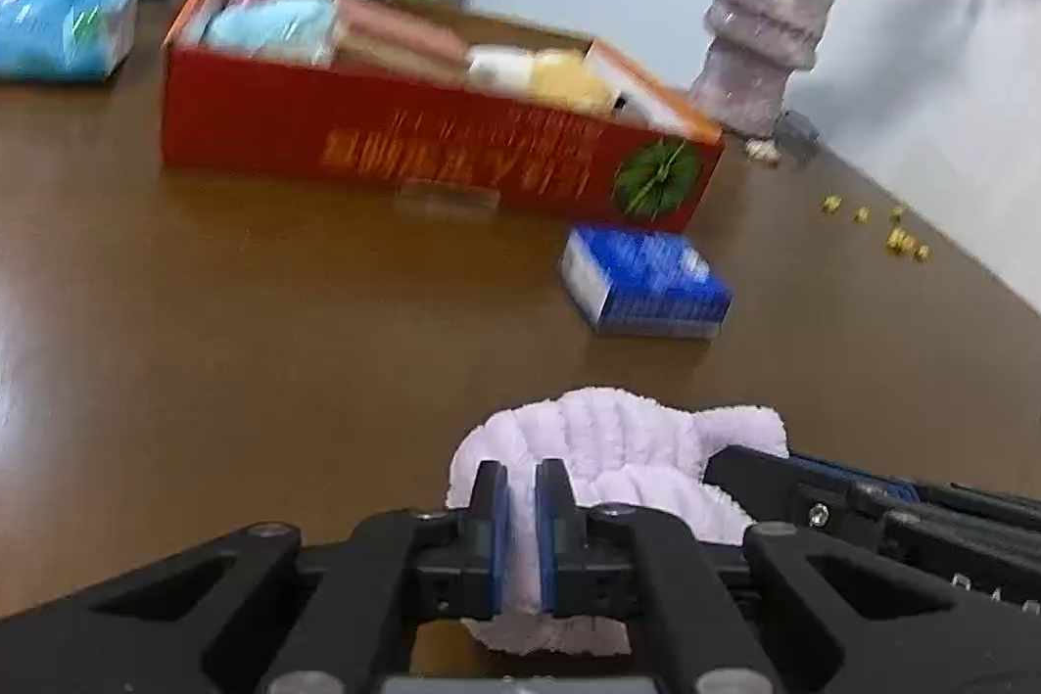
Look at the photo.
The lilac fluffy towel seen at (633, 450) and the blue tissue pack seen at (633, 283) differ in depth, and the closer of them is the lilac fluffy towel.
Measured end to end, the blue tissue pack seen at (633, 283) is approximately 3.3 in.
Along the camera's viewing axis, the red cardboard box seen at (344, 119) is 14.1 in out.
